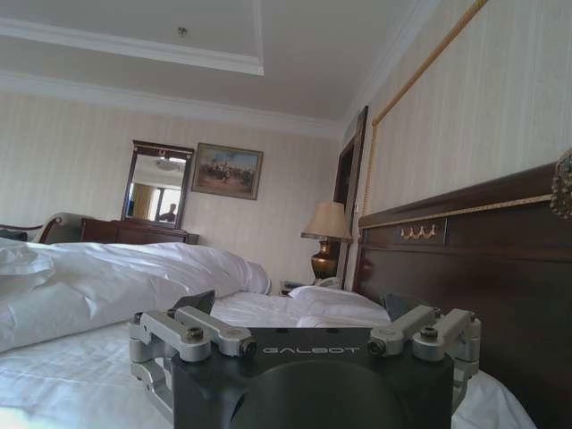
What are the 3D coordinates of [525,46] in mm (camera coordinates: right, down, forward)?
(740, -522, 1058)

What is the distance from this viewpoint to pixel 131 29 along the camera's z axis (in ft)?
10.17

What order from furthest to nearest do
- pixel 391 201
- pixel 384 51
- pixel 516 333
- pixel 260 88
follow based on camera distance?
1. pixel 260 88
2. pixel 384 51
3. pixel 391 201
4. pixel 516 333

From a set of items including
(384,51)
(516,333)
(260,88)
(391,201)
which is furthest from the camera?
(260,88)

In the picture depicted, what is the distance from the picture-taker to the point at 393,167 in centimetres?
216.0

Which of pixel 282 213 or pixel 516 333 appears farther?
pixel 282 213

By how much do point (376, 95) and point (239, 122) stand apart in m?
1.93

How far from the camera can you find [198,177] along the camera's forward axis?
167.54 inches

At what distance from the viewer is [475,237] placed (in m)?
1.10

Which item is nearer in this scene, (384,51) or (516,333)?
(516,333)

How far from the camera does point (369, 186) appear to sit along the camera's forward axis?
8.789 ft

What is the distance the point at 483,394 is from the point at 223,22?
301.2 cm

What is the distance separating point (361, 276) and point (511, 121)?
1487 mm

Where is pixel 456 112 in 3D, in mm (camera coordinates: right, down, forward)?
(718, -433, 1436)

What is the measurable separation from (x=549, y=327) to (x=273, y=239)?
3541 millimetres

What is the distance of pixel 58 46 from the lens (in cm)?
337.8

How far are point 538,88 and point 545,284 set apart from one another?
1.816 feet

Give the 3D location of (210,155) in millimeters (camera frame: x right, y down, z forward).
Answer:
(-872, -746, 4276)

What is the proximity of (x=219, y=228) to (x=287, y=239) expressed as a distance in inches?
32.60

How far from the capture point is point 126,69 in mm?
3663

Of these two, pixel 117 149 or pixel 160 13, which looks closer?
pixel 160 13

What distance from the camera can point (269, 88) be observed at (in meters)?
3.65

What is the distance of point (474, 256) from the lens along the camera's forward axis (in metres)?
1.09
